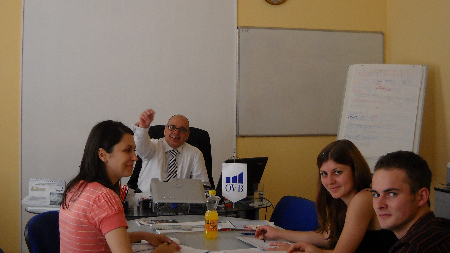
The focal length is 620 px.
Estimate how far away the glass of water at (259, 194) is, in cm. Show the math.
Opposite edges: (259, 183), (259, 205)
Actual span ≈ 13.0 cm
Apparent span = 205 - 183 = 22 px
Depth = focal length · actual span / apparent span = 620 · 13.0 / 22 = 366.4 cm
